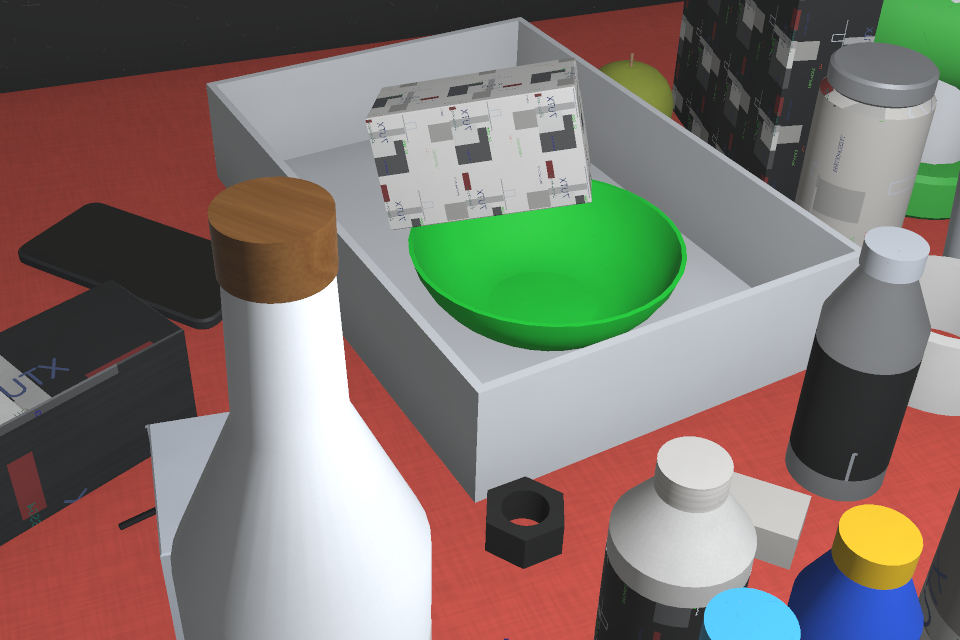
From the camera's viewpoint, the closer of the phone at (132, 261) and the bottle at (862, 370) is the bottle.
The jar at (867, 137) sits 715 mm from the camera.
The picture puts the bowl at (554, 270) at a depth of 784 mm.
